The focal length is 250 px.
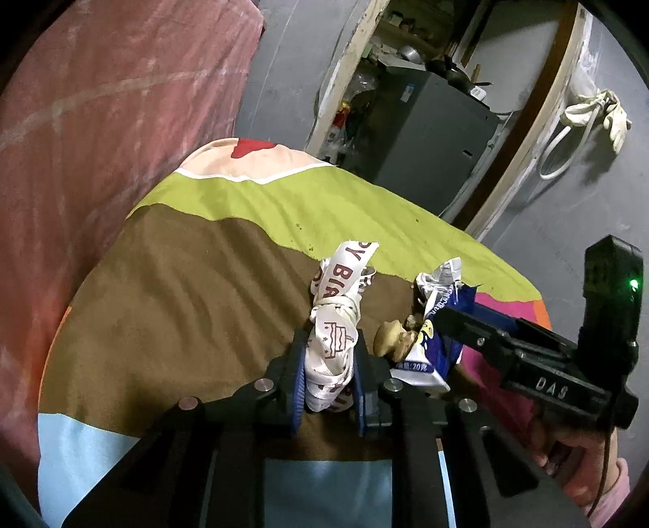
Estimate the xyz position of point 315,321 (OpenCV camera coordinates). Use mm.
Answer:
(-4, 20, 103)

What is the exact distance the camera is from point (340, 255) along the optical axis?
135 mm

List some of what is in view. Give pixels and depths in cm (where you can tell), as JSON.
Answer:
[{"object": "blue bag", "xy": [438, 350], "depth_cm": 13.3}, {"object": "beige food scrap", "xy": [390, 335], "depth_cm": 12.9}, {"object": "grey cabinet", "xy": [426, 130], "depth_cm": 88.9}, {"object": "pink plaid cloth", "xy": [102, 122]}]

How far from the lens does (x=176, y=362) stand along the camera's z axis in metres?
0.090

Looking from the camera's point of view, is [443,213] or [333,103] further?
[443,213]

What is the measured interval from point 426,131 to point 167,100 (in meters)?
1.040

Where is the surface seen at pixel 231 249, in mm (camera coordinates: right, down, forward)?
(-60, -15, 151)

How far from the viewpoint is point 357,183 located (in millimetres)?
302

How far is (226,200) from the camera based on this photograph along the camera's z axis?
7.19 inches

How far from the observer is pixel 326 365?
8.9cm

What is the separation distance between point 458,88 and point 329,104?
916 mm

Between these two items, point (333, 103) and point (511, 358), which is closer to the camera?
point (511, 358)

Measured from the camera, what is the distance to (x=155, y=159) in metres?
0.198

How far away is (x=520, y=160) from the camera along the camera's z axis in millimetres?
637

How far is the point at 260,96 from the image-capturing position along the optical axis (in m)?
0.487

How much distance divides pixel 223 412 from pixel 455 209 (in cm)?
125.0

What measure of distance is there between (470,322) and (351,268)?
0.082 meters

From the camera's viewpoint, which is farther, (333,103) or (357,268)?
(333,103)
